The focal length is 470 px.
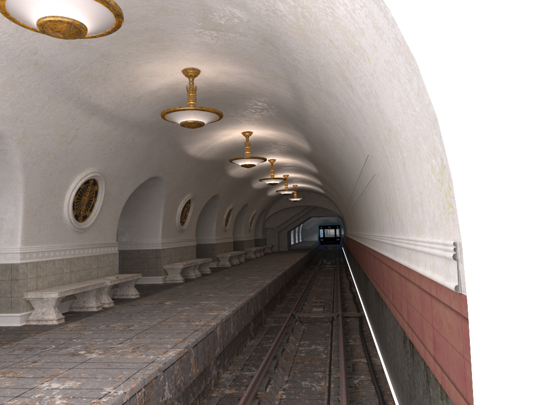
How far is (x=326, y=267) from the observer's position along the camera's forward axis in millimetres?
31092

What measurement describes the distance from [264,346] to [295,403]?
2.97 meters

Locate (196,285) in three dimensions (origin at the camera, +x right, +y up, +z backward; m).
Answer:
(-1.96, -2.20, -12.46)

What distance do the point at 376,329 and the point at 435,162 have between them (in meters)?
7.72

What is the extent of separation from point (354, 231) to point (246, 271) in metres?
4.07

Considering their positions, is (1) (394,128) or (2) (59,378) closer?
(1) (394,128)

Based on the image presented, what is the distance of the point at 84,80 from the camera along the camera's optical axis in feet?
22.6

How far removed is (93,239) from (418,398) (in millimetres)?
7266

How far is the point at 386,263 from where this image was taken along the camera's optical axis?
6.03m

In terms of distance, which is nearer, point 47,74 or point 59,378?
point 59,378

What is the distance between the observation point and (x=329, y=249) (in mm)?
41858

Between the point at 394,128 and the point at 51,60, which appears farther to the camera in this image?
the point at 51,60

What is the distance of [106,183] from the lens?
9.68 meters

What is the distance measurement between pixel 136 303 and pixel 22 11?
6604mm

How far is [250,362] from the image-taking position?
336 inches

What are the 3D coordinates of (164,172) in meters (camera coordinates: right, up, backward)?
(-2.73, 0.77, -12.14)

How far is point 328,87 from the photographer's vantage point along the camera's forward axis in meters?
5.48

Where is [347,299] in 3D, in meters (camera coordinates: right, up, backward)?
(2.63, -3.29, -15.79)

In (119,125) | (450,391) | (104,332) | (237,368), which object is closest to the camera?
(450,391)

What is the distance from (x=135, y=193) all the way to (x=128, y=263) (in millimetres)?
2093

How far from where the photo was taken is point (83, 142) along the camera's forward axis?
26.9ft

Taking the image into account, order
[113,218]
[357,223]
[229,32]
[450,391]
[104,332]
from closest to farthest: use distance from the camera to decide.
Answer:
1. [450,391]
2. [229,32]
3. [104,332]
4. [113,218]
5. [357,223]

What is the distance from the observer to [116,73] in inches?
280
